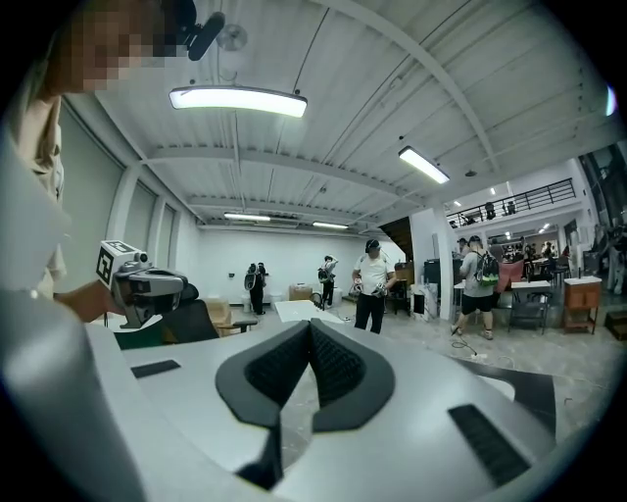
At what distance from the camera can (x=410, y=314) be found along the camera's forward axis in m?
2.99

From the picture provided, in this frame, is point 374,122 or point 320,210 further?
point 320,210

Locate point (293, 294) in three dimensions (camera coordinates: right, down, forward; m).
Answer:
(-0.695, 1.518, 4.633)

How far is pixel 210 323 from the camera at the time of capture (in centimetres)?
121.4

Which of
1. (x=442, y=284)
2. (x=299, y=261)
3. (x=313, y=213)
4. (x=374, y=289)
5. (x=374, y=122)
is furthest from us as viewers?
(x=299, y=261)

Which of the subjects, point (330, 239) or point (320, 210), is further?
point (330, 239)

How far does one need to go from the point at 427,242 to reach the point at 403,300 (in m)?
1.94

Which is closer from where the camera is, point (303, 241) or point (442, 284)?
point (442, 284)

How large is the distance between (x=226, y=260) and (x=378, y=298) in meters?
4.53

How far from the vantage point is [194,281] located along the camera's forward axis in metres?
3.65

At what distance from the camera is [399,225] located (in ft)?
15.16

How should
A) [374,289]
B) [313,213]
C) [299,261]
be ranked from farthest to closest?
[299,261]
[313,213]
[374,289]

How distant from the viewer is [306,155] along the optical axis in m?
2.03

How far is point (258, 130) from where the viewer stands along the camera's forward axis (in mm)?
1500

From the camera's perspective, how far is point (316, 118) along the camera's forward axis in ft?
4.51

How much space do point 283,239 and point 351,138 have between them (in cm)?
397.5

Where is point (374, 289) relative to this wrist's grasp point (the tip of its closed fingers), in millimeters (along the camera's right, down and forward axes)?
(827, 525, 1806)

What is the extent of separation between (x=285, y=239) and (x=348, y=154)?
12.104 ft

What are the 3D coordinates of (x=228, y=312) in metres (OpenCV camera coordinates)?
(-1.594, 1.197, 2.392)

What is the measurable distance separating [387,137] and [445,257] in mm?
2768

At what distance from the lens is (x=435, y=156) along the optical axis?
1.74m

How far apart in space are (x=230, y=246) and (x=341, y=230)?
13.007 ft

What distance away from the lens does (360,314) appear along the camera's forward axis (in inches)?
81.96

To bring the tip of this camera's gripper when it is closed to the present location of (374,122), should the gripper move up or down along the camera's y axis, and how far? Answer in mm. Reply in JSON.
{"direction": "up", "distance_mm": 1536}

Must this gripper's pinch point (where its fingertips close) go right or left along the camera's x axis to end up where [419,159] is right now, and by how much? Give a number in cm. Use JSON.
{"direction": "right", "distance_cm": 136.0}

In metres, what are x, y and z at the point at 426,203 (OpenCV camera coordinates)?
(2.811, -1.113, 3.135)

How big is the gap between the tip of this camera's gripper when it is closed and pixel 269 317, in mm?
4090
